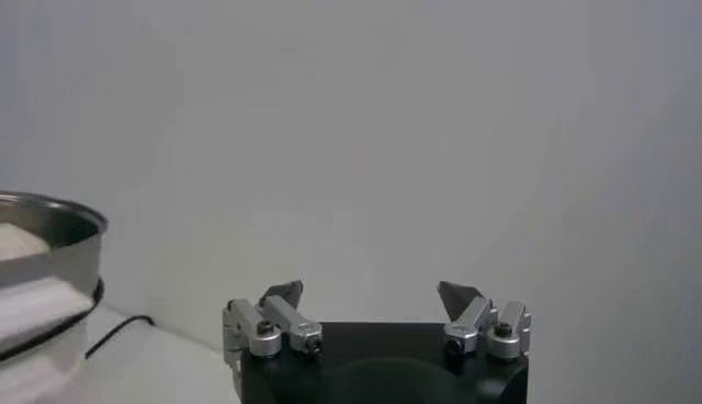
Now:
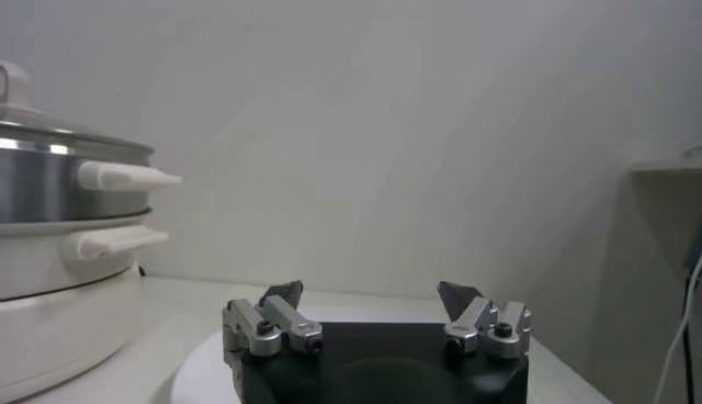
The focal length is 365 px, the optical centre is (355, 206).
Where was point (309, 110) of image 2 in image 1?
[347, 165]
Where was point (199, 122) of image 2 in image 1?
[218, 165]
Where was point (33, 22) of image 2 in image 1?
[75, 40]
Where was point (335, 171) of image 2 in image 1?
[370, 251]
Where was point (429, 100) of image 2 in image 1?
[522, 171]
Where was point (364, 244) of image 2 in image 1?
hidden
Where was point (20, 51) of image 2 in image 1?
[63, 70]
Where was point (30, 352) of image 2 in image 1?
out of view
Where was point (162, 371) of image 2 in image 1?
out of view
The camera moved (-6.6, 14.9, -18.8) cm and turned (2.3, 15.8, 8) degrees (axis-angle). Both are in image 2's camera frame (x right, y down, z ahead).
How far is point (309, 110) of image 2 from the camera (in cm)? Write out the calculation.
Match in image 1: (347, 165)
Lens distortion: small
Without the rotation = (347, 165) rotated by (-2.3, -15.8, -8) degrees = (239, 187)
Disparity in y = 187 − 110 = 77 px
Pixels from centre = 187 − 206 = -19 px
Depth = (focal length × move down − pixels from centre × move ahead) / disparity = (365 × 14.9 − (-19) × (-18.8)) / 77 = (5438.5 − 357.2) / 77 = 5081.3 / 77 = 66.0 cm
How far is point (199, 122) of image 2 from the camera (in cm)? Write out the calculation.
Match in image 1: (218, 165)
Lens distortion: small
Without the rotation = (218, 165) rotated by (-2.3, -15.8, -8) degrees = (83, 205)
Disparity in x = 83 − 199 = -116 px
Pixels from centre = 83 − 355 = -272 px
Depth = (focal length × move right − pixels from centre × move ahead) / disparity = (365 × (-6.6) − (-272) × (-18.8)) / (-116) = (-2409 − 5113.6) / (-116) = -7522.6 / (-116) = 64.9 cm
